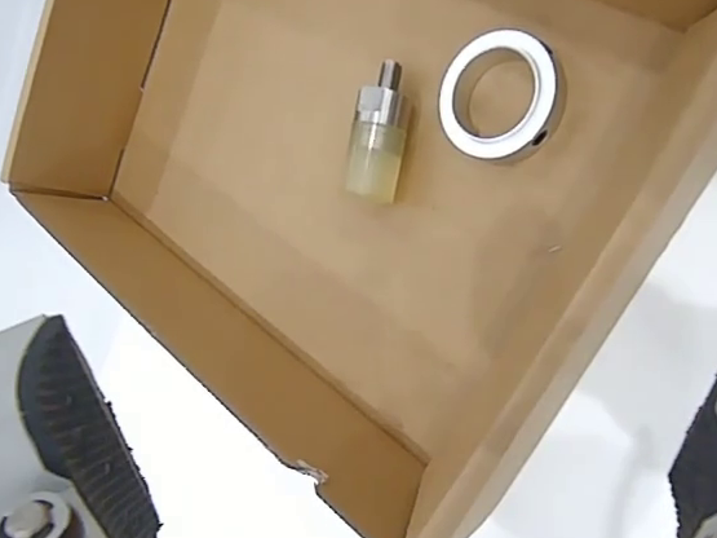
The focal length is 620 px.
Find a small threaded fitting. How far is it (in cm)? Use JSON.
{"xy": [381, 136], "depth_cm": 26.8}
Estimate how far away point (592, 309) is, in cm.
18.2
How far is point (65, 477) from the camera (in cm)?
8.6
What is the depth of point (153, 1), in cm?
34.9
